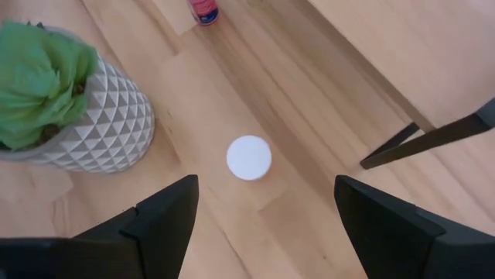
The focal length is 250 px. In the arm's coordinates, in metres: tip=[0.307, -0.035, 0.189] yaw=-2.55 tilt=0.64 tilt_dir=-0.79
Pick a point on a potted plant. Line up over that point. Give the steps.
Potted plant: pixel (66, 109)
Where the gripper would land: (277, 200)
Error right in the picture ≈ -0.156 m
Error up in the picture ≈ 0.063 m
Picture right, in the arm's axes = (cos(yaw), sin(yaw)) = (cos(-2.55), sin(-2.55)) = (-0.830, -0.558)
Picture up, in the arm's axes = (-sin(yaw), cos(yaw)) = (0.558, -0.830)
Move = error right × picture right + error up × picture up = -0.156 × (-0.830, -0.558) + 0.063 × (0.558, -0.830) = (0.165, 0.035) m
Target = tip + move = (0.307, -0.035) + (0.165, 0.035) = (0.472, 0.000) m
Length of the move = √(0.165² + 0.035²) = 0.169 m
Lined up to begin with (within 0.02 m)? 0.169 ≥ 0.02, so no
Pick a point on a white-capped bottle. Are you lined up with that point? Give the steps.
White-capped bottle: pixel (249, 157)
Where the gripper would land: (277, 200)
Error right in the picture ≈ -0.026 m
Error up in the picture ≈ 0.039 m
Picture right, in the arm's axes = (cos(yaw), sin(yaw)) = (cos(-2.55), sin(-2.55)) = (-0.830, -0.558)
Picture up, in the arm's axes = (-sin(yaw), cos(yaw)) = (0.558, -0.830)
Move = error right × picture right + error up × picture up = -0.026 × (-0.830, -0.558) + 0.039 × (0.558, -0.830) = (0.043, -0.018) m
Target = tip + move = (0.307, -0.035) + (0.043, -0.018) = (0.350, -0.053) m
Length of the move = √(0.043² + (-0.018)²) = 0.047 m
Lined up (within 0.02 m)? 0.047 ≥ 0.02, so no
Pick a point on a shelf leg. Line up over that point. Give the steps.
Shelf leg: pixel (429, 135)
Where the gripper would land: (277, 200)
Error right in the picture ≈ 0.102 m
Error up in the picture ≈ 0.036 m
Picture right, in the arm's axes = (cos(yaw), sin(yaw)) = (cos(-2.55), sin(-2.55)) = (-0.830, -0.558)
Picture up, in the arm's axes = (-sin(yaw), cos(yaw)) = (0.558, -0.830)
Move = error right × picture right + error up × picture up = 0.102 × (-0.830, -0.558) + 0.036 × (0.558, -0.830) = (-0.065, -0.087) m
Target = tip + move = (0.307, -0.035) + (-0.065, -0.087) = (0.242, -0.122) m
Length of the move = √((-0.065)² + (-0.087)²) = 0.109 m
Lined up to begin with (within 0.02 m)? 0.109 ≥ 0.02, so no
